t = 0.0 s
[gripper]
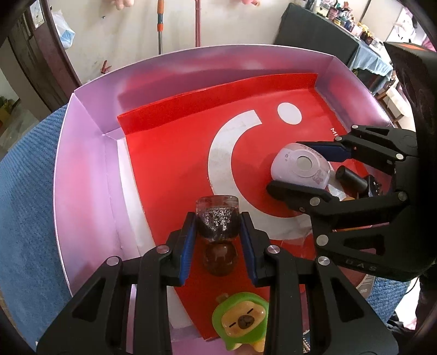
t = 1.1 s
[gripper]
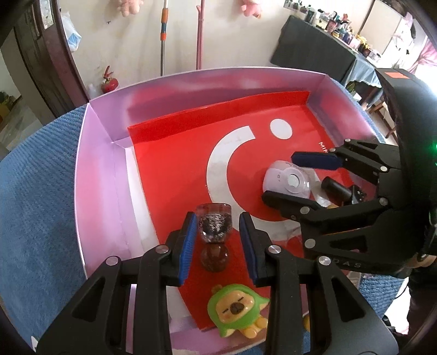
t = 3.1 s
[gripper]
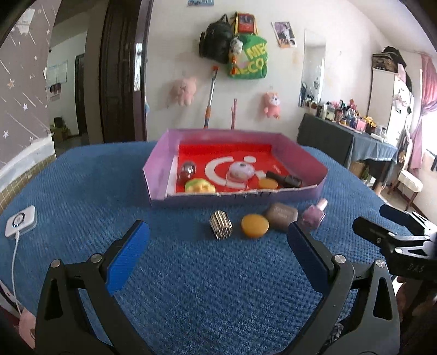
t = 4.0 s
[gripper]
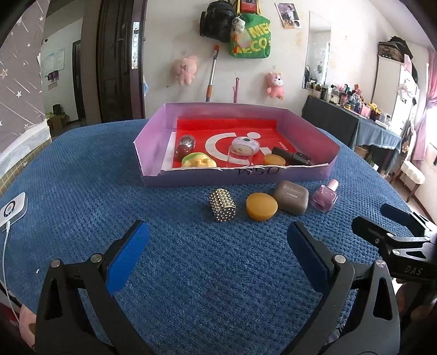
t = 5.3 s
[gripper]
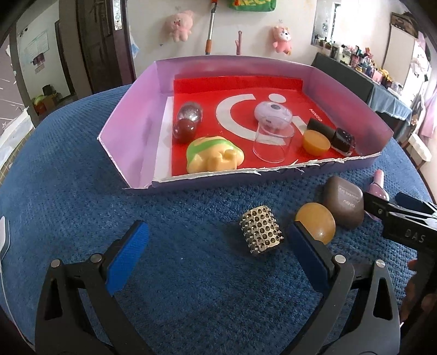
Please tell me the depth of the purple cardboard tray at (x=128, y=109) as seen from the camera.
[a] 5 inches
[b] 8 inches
a

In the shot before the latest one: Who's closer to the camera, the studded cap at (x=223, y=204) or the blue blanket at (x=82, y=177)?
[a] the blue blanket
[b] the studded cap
b

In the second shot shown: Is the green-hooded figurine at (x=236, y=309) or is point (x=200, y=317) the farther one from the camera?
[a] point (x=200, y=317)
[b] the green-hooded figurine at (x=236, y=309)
a

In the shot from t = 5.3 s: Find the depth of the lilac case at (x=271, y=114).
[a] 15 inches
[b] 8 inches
b

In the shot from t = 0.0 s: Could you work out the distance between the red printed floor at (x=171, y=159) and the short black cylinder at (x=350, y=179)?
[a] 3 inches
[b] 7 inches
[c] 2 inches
b

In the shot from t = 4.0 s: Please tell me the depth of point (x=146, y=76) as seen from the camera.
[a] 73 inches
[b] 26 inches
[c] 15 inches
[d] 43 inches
d

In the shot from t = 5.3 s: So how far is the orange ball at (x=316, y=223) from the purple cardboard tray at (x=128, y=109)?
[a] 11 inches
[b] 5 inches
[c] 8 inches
c

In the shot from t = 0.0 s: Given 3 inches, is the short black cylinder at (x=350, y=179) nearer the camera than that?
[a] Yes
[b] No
b

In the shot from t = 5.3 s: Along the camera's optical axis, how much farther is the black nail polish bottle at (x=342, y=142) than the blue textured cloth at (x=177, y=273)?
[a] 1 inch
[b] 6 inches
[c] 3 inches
c

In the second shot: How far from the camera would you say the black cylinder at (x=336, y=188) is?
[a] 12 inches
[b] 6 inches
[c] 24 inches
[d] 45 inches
b

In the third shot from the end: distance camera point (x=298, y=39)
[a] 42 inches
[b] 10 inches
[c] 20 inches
a

